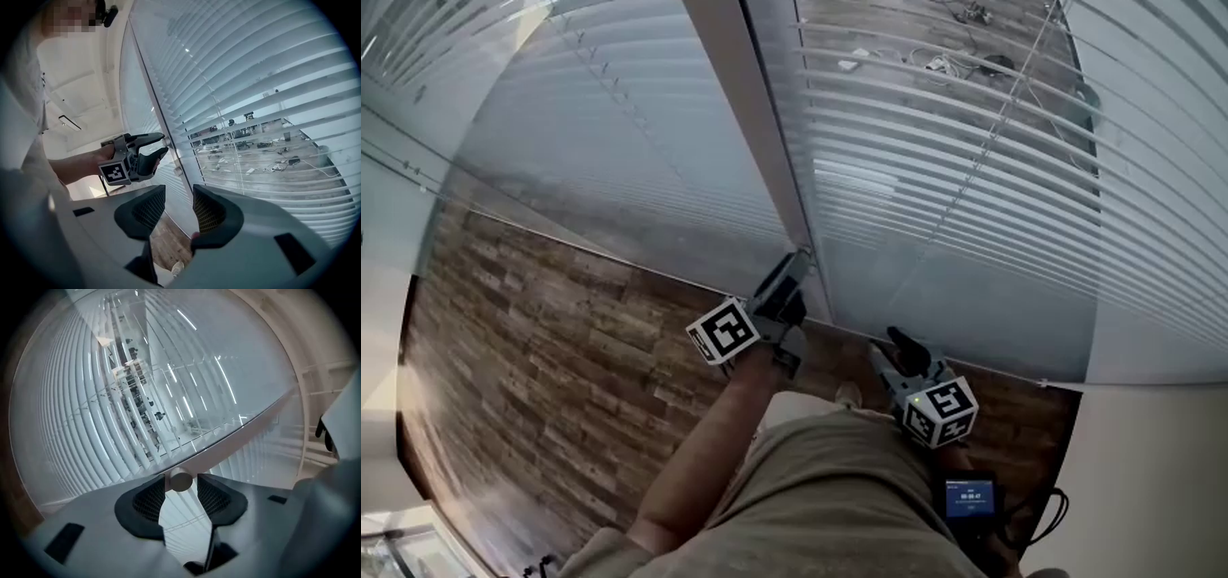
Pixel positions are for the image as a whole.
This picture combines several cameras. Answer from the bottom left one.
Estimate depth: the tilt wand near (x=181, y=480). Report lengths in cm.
around 9.4 centimeters
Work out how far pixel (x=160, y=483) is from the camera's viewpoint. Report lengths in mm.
around 82 millimeters
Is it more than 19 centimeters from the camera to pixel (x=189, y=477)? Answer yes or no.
no
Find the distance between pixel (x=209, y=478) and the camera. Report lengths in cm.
around 7.6 centimeters
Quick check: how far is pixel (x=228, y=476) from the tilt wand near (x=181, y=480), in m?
around 0.144 meters
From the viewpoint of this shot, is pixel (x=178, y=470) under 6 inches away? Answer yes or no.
yes
